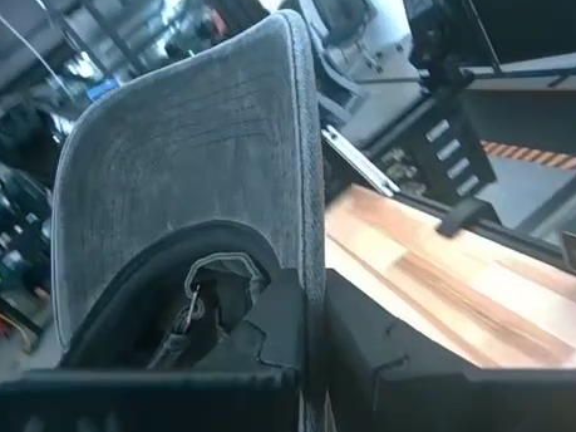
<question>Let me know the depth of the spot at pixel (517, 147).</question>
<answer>The depth is 1.960 m.</answer>
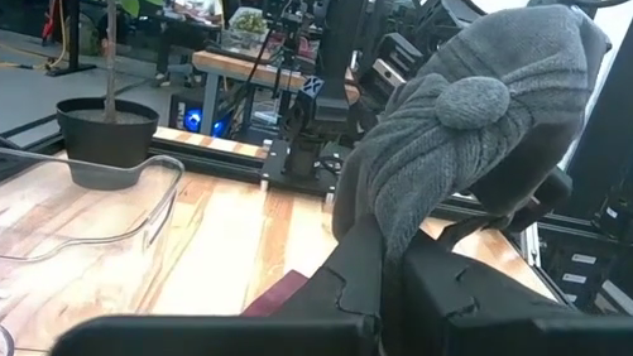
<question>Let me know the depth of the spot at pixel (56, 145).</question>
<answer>The depth is 0.631 m.</answer>
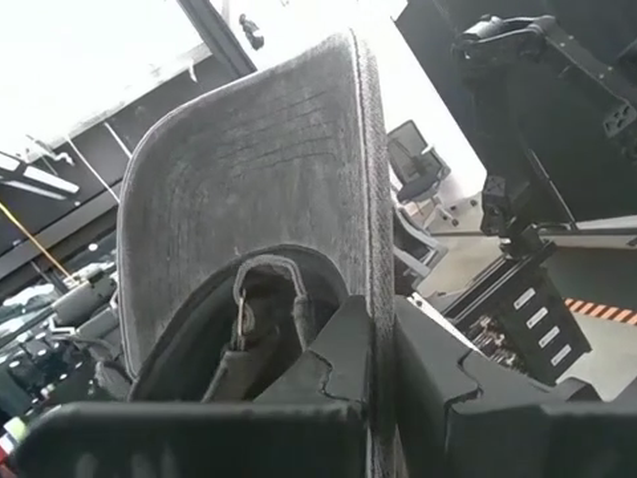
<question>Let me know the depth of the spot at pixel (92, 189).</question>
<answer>The depth is 4.083 m.</answer>
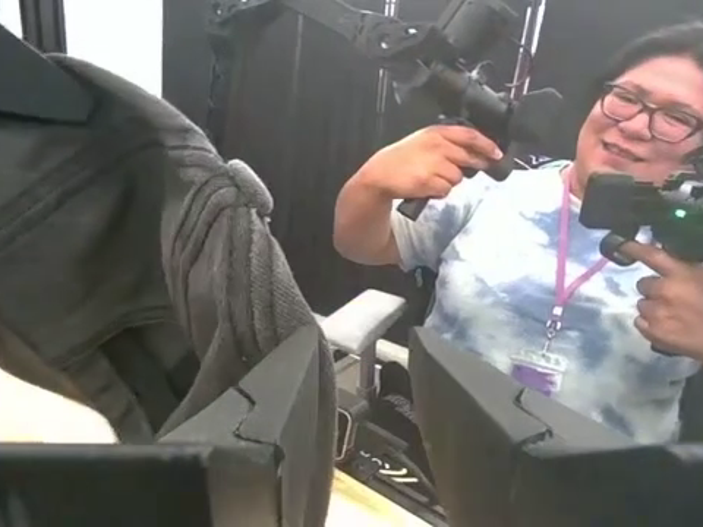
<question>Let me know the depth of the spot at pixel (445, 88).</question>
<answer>The depth is 0.471 m.</answer>
